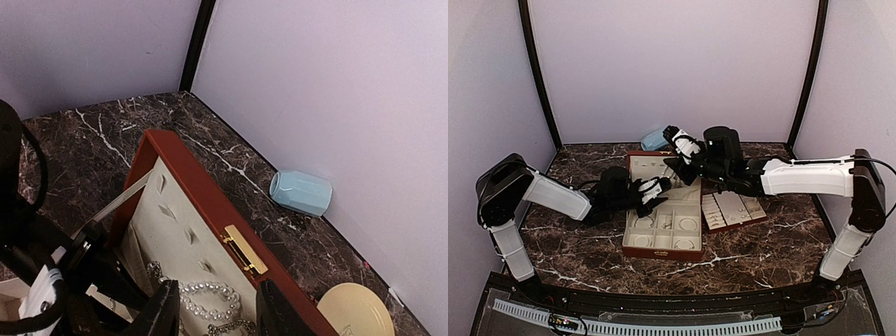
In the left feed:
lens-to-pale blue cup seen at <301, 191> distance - 43 centimetres
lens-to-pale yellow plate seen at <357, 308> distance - 33 centimetres
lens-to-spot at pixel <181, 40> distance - 65 centimetres
